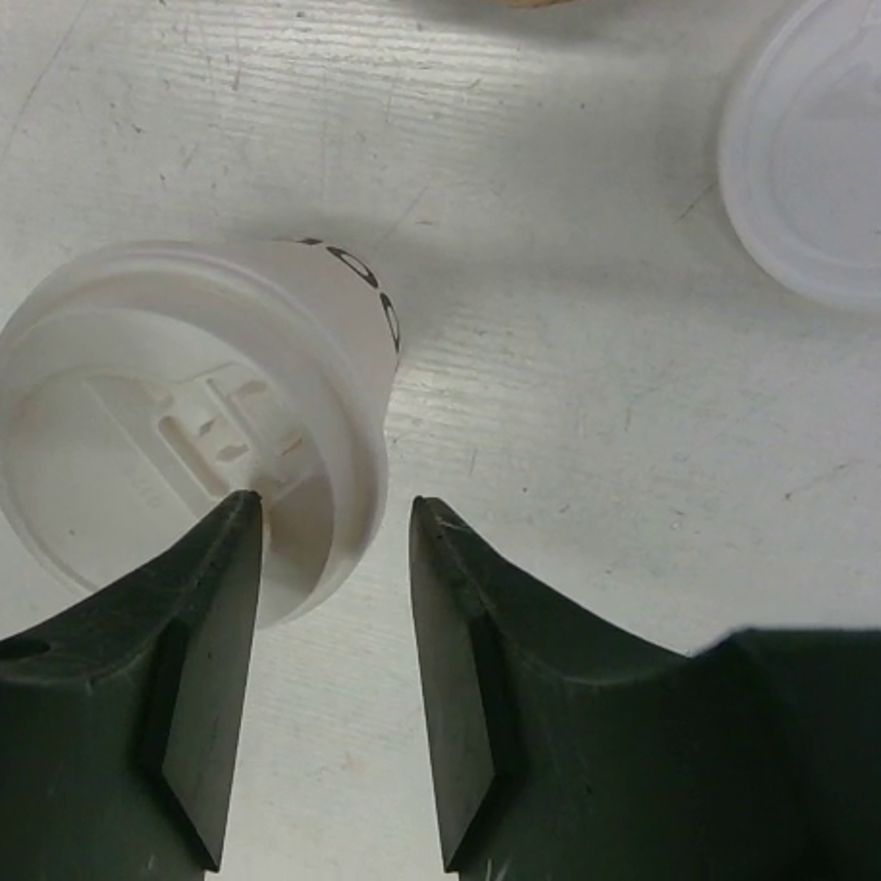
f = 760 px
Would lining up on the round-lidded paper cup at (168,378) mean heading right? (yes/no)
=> no
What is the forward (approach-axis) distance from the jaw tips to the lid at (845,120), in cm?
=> approximately 10.5 centimetres
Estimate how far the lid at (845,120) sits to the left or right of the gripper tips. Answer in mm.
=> 134 millimetres right
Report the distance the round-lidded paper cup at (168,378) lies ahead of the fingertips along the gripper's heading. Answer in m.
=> approximately 0.013 metres
